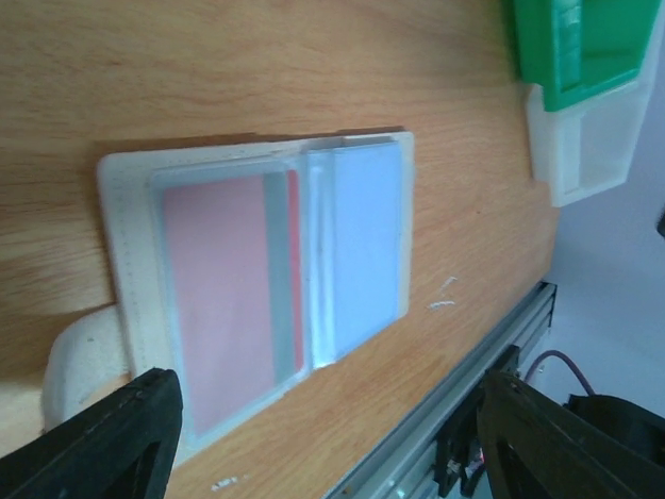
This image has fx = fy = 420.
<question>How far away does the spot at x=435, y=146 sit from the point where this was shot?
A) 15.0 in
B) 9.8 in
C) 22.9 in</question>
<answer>B</answer>
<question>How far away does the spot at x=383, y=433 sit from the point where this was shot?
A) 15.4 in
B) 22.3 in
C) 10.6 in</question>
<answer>C</answer>
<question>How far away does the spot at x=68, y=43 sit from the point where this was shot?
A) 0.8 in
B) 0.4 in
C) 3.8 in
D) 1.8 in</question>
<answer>C</answer>
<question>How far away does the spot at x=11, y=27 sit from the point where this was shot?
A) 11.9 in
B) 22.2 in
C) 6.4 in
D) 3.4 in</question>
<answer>D</answer>
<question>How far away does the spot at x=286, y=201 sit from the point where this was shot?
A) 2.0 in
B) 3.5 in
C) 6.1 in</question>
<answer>C</answer>
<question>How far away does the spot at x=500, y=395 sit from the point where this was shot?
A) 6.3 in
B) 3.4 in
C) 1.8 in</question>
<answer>B</answer>
